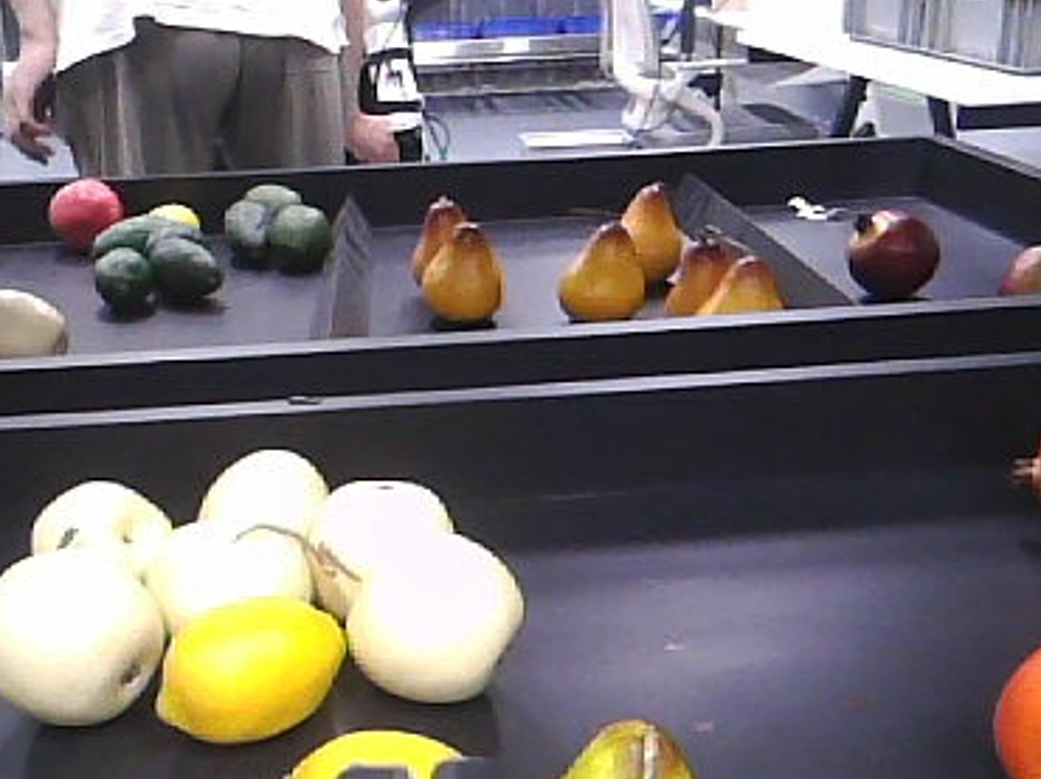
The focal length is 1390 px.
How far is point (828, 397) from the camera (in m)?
0.899
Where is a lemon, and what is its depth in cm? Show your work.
Location: (251, 667)
Opposite edges: (212, 742), (285, 596)
Size in the image = sqrt((285 - 212)**2 + (742 - 596)**2) = 163 px
Physical size ~ 7.5 cm
Distance = focal length * physical size / size in the image = 1390 * 7.5 / 163 = 64.0 cm
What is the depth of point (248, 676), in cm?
62.5
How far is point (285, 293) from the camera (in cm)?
141.0
